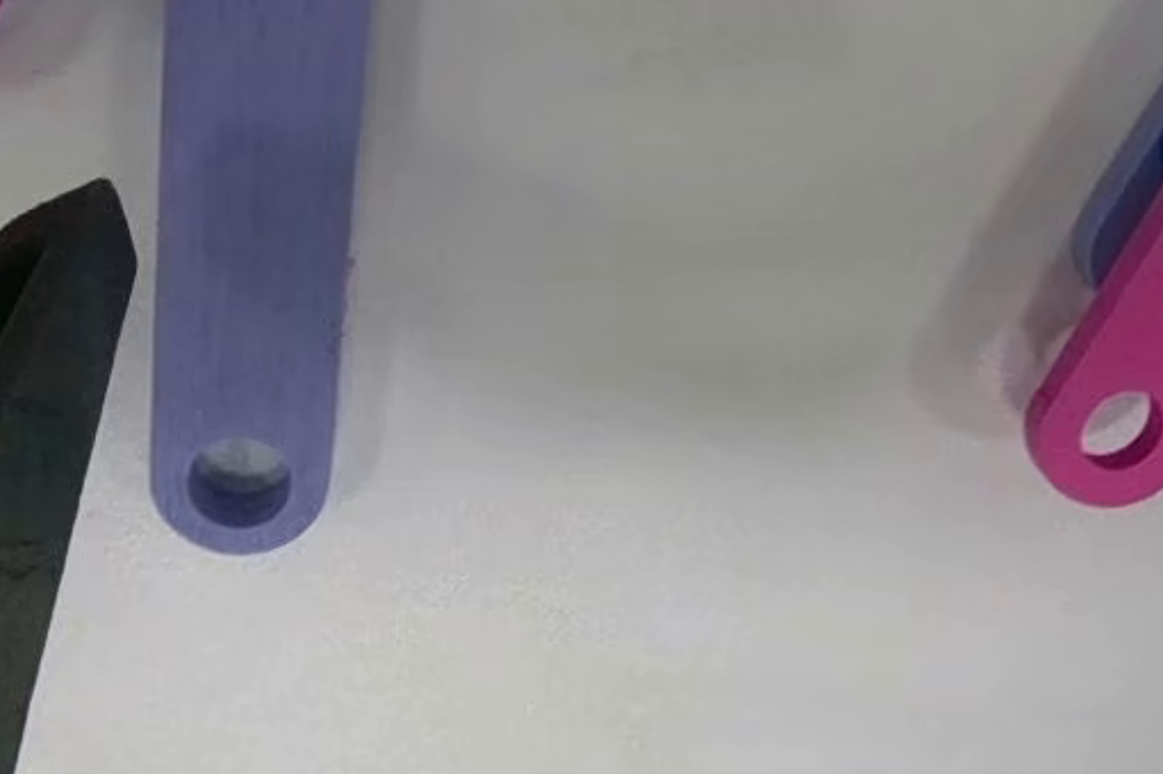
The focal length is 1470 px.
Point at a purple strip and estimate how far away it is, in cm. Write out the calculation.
Position in the image: (256, 94)
Edges: (162, 85), (364, 98)
Span in pixels = √((364 − 162)² + (98 − 85)²) = 202 px
True span ≈ 1.8 cm
Depth = focal length × true span / span in pixels = 1470 × 1.8 / 202 = 13.1 cm
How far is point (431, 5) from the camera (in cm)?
13.9
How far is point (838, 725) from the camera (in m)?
0.180
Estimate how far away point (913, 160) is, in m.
0.153
